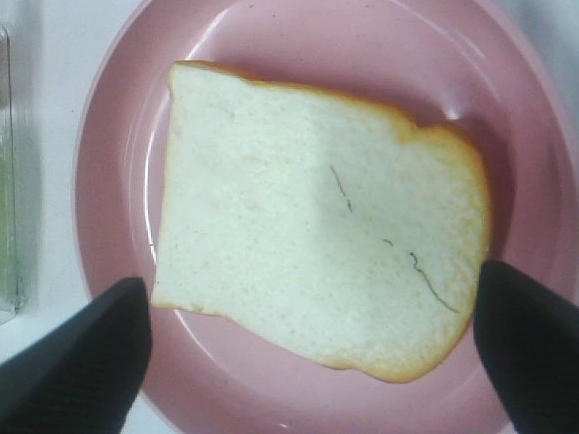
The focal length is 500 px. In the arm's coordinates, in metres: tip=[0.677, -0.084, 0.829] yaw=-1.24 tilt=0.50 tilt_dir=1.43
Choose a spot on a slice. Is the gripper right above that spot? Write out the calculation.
Slice: at (326, 221)
Going straight down, the gripper lands at: (376, 244)
Gap right in the image ≈ -0.019 m
Gap up in the image ≈ 0.006 m
Image right, in the arm's axes = (cos(yaw), sin(yaw)) = (cos(-1.24), sin(-1.24)) = (0.325, -0.946)
Image up, in the arm's axes = (-sin(yaw), cos(yaw)) = (0.946, 0.325)
Move = gap right × image right + gap up × image up = -0.019 × (0.325, -0.946) + 0.006 × (0.946, 0.325) = (0.000, 0.020) m
Goal = tip + move = (0.677, -0.084) + (0.000, 0.020) = (0.677, -0.064) m
Length of the move = √(0.000² + 0.020²) = 0.02000 m
Lined up (within 0.02 m)? 0.02000 ≥ 0.02, so no
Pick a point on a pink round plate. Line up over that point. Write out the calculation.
Pink round plate: at (390, 28)
Going straight down, the gripper lands at: (376, 244)
Gap right in the image ≈ -0.003 m
Gap up in the image ≈ 0.076 m
Image right, in the arm's axes = (cos(yaw), sin(yaw)) = (cos(-1.24), sin(-1.24)) = (0.325, -0.946)
Image up, in the arm's axes = (-sin(yaw), cos(yaw)) = (0.946, 0.325)
Move = gap right × image right + gap up × image up = -0.003 × (0.325, -0.946) + 0.076 × (0.946, 0.325) = (0.071, 0.028) m
Goal = tip + move = (0.677, -0.084) + (0.071, 0.028) = (0.748, -0.056) m
Length of the move = √(0.071² + 0.028²) = 0.076 m
Lined up to begin with (within 0.02 m)? 0.076 ≥ 0.02, so no
